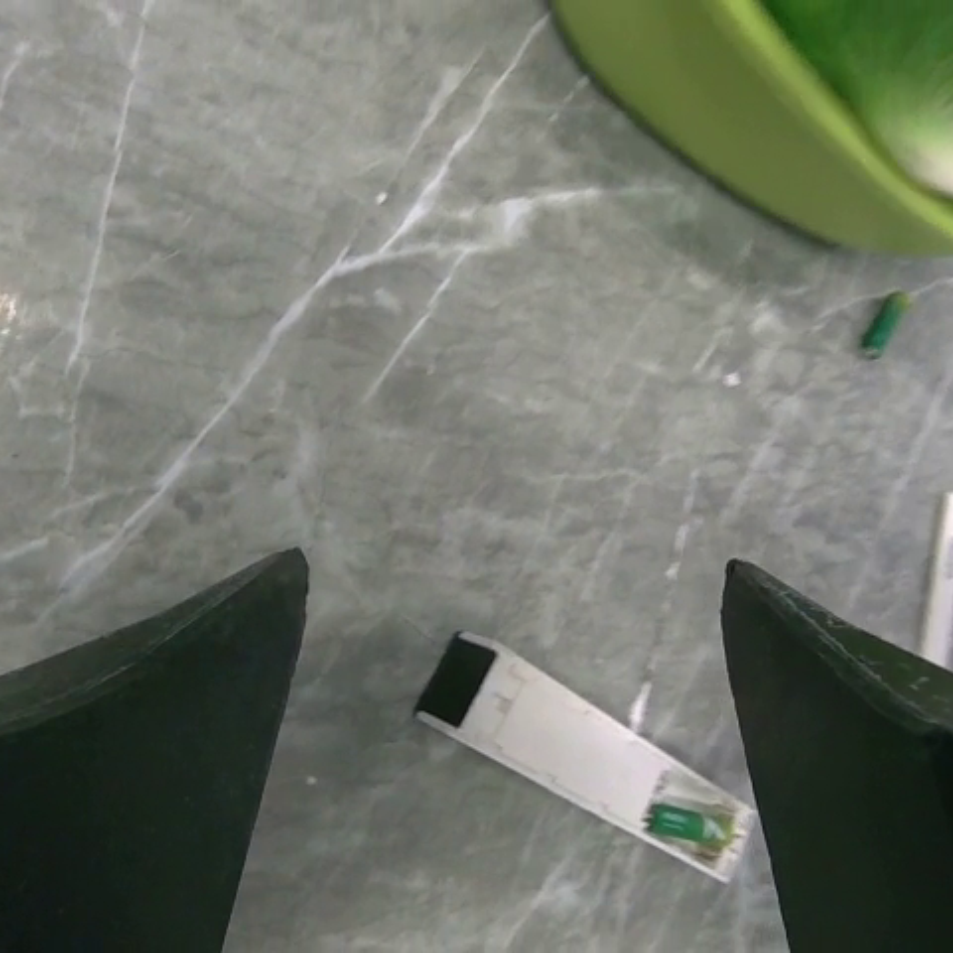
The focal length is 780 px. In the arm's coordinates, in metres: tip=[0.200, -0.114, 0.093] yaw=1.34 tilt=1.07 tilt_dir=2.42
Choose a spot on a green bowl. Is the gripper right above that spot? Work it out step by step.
Green bowl: at (703, 70)
Spot straight below the gripper: (324, 543)
Offset right in the image ≈ 0.090 m
Offset up in the image ≈ 0.139 m
Image right, in the arm's axes = (cos(yaw), sin(yaw)) = (cos(1.34), sin(1.34)) = (0.229, 0.973)
Image up, in the arm's axes = (-sin(yaw), cos(yaw)) = (-0.973, 0.229)
Move = offset right × image right + offset up × image up = 0.090 × (0.229, 0.973) + 0.139 × (-0.973, 0.229) = (-0.115, 0.119) m
New position = tip + move = (0.200, -0.114) + (-0.115, 0.119) = (0.085, 0.005) m
Length of the move = √((-0.115)² + 0.119²) = 0.165 m
Lined up (within 0.02 m)? 0.165 ≥ 0.02, so no
